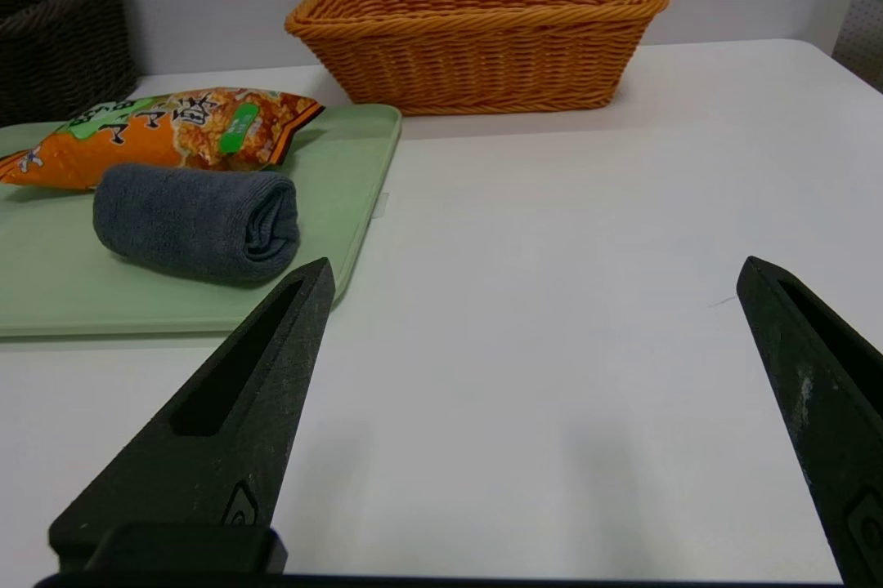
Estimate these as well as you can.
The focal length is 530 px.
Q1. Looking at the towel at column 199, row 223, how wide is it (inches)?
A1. 2.3 inches

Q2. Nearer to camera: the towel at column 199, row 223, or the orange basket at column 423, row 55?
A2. The towel

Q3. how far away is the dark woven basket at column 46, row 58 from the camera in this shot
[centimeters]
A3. 44.1 centimeters

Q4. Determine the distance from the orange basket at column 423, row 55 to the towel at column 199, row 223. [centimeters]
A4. 22.4 centimeters

